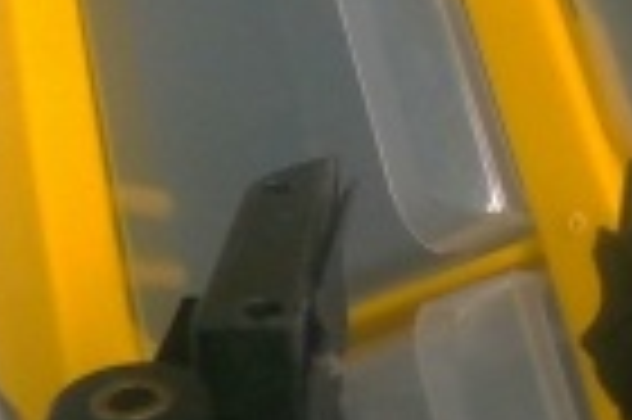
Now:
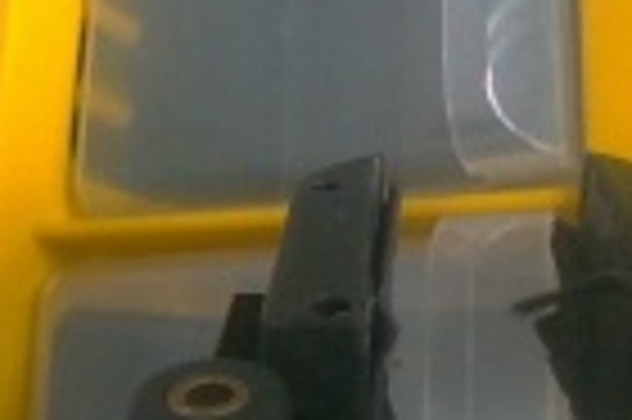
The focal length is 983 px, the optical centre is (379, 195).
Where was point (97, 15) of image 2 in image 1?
[123, 201]
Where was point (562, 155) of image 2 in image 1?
[508, 215]
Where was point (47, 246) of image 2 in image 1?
hidden
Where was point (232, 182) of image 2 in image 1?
hidden
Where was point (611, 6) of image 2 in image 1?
[512, 71]
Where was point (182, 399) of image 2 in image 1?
on the gripper
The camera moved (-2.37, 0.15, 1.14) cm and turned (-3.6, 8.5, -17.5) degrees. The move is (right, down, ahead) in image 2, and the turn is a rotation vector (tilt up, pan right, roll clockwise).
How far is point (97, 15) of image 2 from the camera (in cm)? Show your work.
In image 1: (123, 201)
Lens distortion: small
Without the rotation = (123, 201) rotated by (3.6, -8.5, 17.5) degrees = (-19, 34)
Disparity in x = -19 - 97 = -116 px
Pixels from centre = -19 - 379 = -398 px
Depth = (focal length · move right - pixels from centre · move ahead) / disparity = (983 · (-2.37) - (-398) · 1.14) / (-116) = (-2329.71 - (-453.72)) / (-116) = -1875.99 / (-116) = 16.2 cm
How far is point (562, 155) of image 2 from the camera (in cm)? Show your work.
In image 1: (508, 215)
Lens distortion: small
Without the rotation = (508, 215) rotated by (3.6, -8.5, 17.5) degrees = (361, 170)
Disparity in x = 361 - 562 = -201 px
Pixels from centre = 361 - 379 = -18 px
Depth = (focal length · move right - pixels from centre · move ahead) / disparity = (983 · (-2.37) - (-18) · 1.14) / (-201) = (-2329.71 - (-20.52)) / (-201) = -2309.19 / (-201) = 11.5 cm
